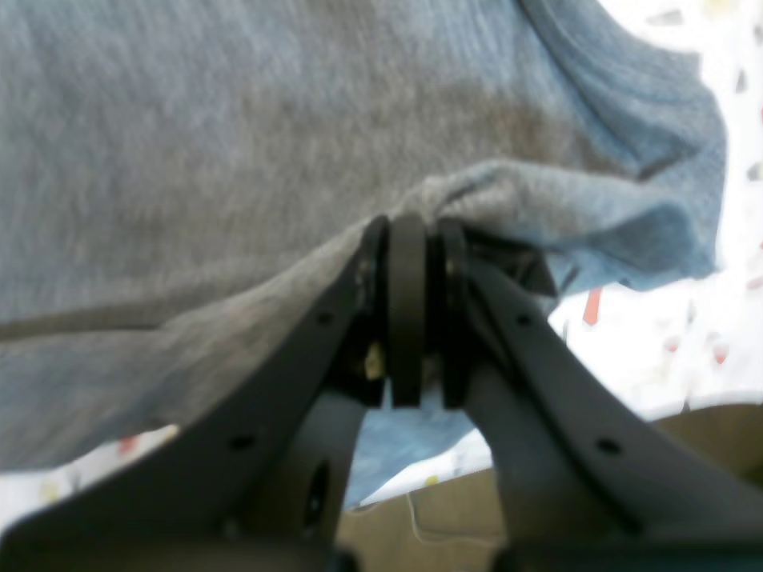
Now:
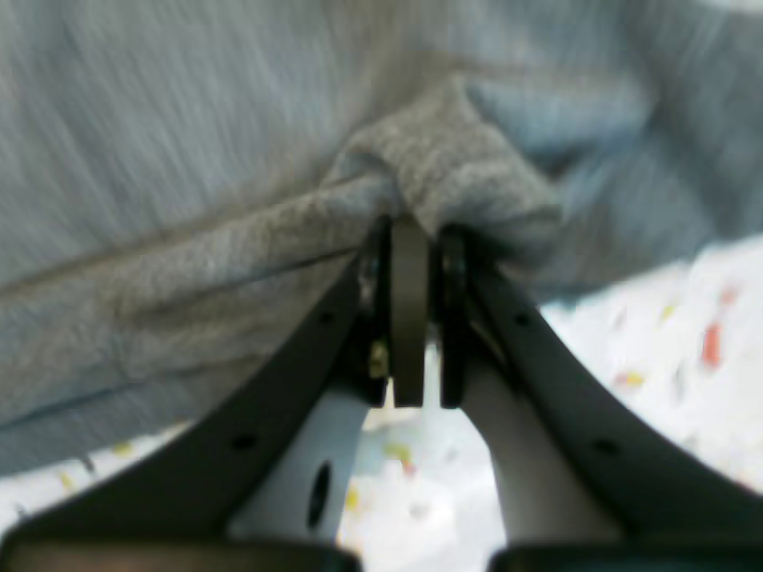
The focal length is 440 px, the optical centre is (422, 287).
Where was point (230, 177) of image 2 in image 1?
[185, 99]
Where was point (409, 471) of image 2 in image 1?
hidden
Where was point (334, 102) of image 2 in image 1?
[298, 43]
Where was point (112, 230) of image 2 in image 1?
[53, 132]
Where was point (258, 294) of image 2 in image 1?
[205, 217]
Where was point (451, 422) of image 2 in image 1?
hidden
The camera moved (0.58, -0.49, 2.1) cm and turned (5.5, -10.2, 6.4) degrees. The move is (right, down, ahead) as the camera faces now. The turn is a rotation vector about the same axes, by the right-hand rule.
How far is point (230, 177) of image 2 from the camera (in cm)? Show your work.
In image 1: (185, 99)
Lens distortion: small
With the camera's turn undone = (185, 99) rotated by (-5.5, 10.2, -6.4) degrees = (269, 179)
Shift in x = 269 - 230 = 39 px
Pixels from centre = 269 - 422 = -153 px
Depth = (focal length * move right - pixels from centre * move ahead) / shift = (440 * 0.58 - (-153) * 2.1) / 39 = (255.2 - (-321.3)) / 39 = 576.5 / 39 = 14.8 cm
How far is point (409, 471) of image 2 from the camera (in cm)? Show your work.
In image 1: hidden, so can't triangulate
Estimated depth: about 18.7 cm
